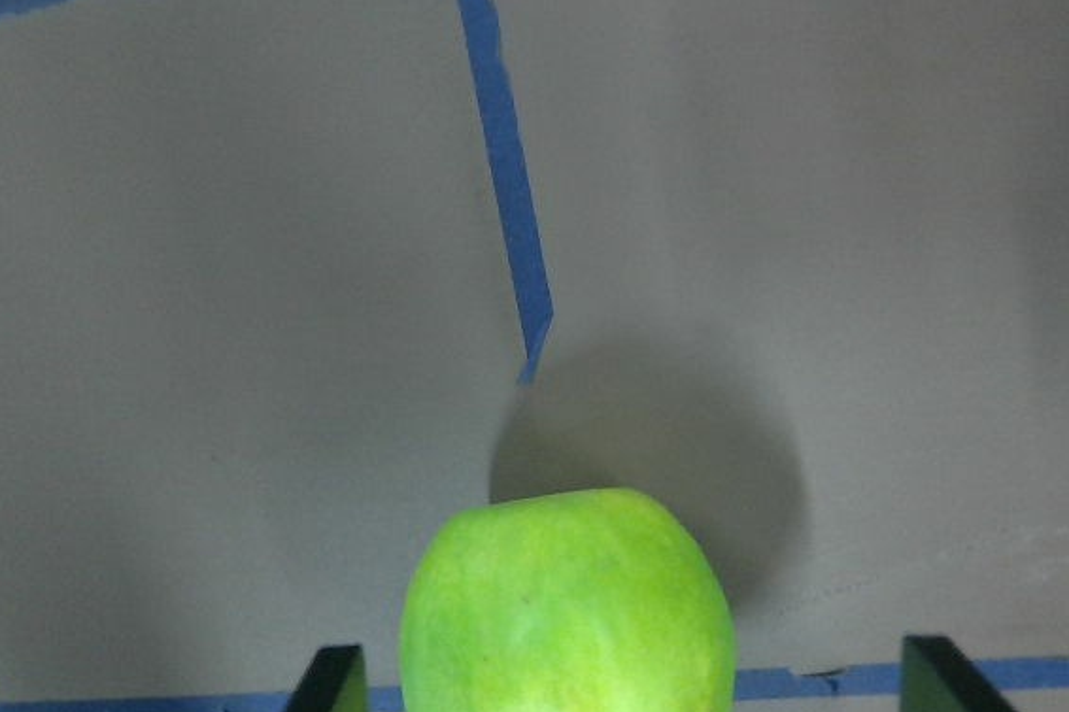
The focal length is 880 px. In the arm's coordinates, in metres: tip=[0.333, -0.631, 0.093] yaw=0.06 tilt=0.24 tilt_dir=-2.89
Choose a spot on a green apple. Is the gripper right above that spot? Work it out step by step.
Green apple: pixel (569, 637)
Spot straight below the gripper: (658, 566)
Offset right in the picture ~ -0.019 m
Offset up in the picture ~ -0.013 m
Picture right, in the arm's axes = (cos(yaw), sin(yaw)) = (cos(0.06), sin(0.06)) = (0.998, 0.060)
Picture up, in the arm's axes = (-sin(yaw), cos(yaw)) = (-0.060, 0.998)
Move = offset right * picture right + offset up * picture up = -0.019 * (0.998, 0.060) + (-0.013) * (-0.060, 0.998) = (-0.018, -0.014) m
Target = tip + move = (0.333, -0.631) + (-0.018, -0.014) = (0.315, -0.645) m
Length of the move = sqrt((-0.018)**2 + (-0.014)**2) = 0.023 m
Lined up (within 0.02 m)? 0.023 >= 0.02, so no
